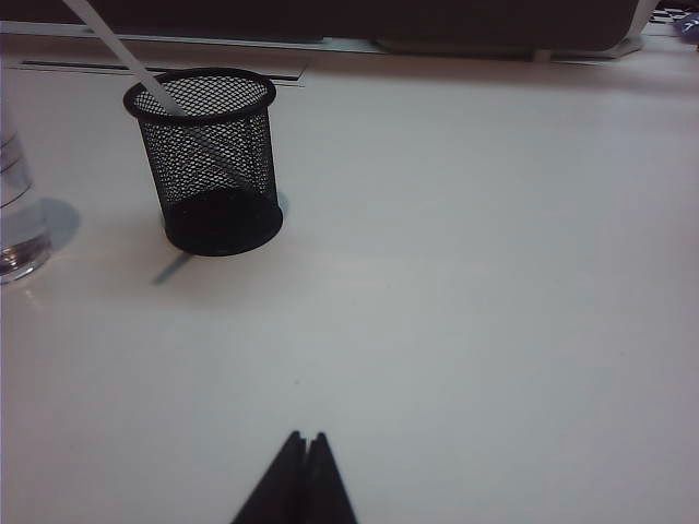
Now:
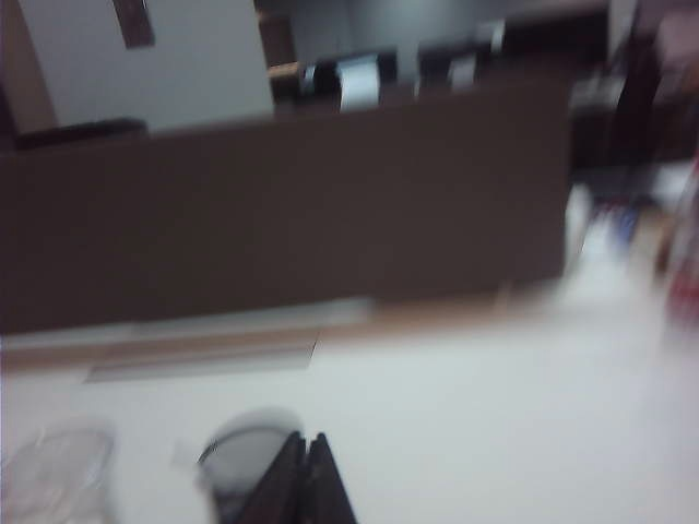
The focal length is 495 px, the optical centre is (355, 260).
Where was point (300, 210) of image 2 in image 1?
out of view
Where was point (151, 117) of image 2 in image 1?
out of view
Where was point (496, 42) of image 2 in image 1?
out of view
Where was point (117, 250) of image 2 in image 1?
out of view
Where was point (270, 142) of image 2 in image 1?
out of view
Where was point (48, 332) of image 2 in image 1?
out of view
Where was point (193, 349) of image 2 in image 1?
[150, 62]
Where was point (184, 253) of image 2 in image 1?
out of view
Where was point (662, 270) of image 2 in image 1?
out of view
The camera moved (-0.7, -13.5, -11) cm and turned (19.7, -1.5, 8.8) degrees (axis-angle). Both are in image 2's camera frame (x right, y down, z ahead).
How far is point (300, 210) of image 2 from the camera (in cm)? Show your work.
Same point in image 1: out of view, so can't triangulate
Estimated depth ≈ 82.2 cm
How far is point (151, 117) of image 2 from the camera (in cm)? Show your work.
Same point in image 1: out of view, so can't triangulate
Estimated depth ≈ 201.6 cm
